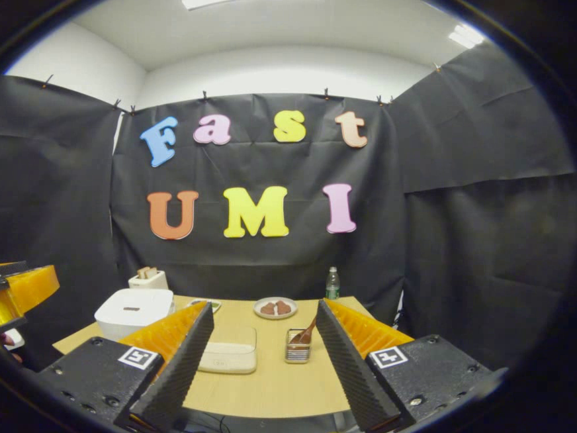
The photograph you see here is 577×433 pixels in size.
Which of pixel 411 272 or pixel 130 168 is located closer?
pixel 130 168

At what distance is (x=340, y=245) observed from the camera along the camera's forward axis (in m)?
1.151

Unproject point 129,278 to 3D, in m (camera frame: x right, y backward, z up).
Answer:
(-0.869, -0.893, -0.391)

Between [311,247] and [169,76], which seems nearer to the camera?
[311,247]

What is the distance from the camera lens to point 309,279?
43.72 inches

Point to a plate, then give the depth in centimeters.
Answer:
(274, 307), 87.2 centimeters

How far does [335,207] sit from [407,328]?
3.163ft

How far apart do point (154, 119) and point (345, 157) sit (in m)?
1.196

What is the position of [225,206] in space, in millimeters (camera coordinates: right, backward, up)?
(-339, -1114, 64)

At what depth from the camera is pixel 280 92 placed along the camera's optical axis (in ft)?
4.343

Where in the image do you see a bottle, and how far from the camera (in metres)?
(331, 283), 0.871 metres

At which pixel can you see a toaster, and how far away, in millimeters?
(147, 279), 770 millimeters

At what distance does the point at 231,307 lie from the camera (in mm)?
874

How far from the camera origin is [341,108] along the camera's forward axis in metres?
1.271

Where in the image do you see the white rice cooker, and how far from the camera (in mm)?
(133, 312), 419 mm

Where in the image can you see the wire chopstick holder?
[296, 346]

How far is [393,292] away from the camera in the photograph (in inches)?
44.85

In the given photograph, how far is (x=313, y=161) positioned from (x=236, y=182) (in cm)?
46.1

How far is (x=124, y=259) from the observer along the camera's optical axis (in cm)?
90.1

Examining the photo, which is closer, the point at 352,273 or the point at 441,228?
the point at 441,228

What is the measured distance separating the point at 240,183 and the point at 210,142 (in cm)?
33.7

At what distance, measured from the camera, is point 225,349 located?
0.517 m
